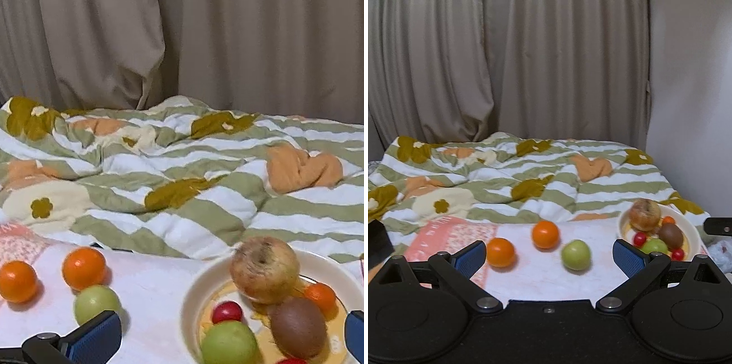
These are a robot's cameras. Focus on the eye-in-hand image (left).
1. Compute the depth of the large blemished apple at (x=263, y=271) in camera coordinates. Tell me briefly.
That's 34.9 cm.
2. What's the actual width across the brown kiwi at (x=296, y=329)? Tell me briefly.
Around 5.2 cm, I'd say.
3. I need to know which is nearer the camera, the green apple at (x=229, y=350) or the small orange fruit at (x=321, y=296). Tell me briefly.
The green apple is closer.
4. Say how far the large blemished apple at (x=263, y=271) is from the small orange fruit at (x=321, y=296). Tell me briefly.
I'd say 6.6 cm.
